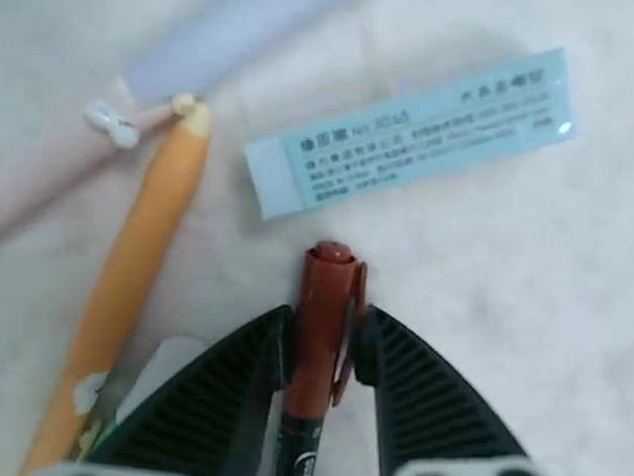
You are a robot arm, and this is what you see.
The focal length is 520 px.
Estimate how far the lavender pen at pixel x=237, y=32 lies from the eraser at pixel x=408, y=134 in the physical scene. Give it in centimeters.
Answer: 4.5 cm.
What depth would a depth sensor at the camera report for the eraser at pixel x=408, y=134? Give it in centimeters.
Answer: 12.0 cm.
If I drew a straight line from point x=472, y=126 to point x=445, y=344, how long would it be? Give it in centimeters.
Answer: 6.0 cm.
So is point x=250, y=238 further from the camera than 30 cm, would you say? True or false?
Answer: False.
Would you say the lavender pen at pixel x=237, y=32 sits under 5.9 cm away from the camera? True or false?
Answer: False.
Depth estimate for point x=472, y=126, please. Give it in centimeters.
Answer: 11.8 cm.
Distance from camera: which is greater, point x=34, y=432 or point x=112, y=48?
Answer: Point x=34, y=432.
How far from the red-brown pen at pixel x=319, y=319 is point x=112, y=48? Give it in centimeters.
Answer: 8.1 cm.
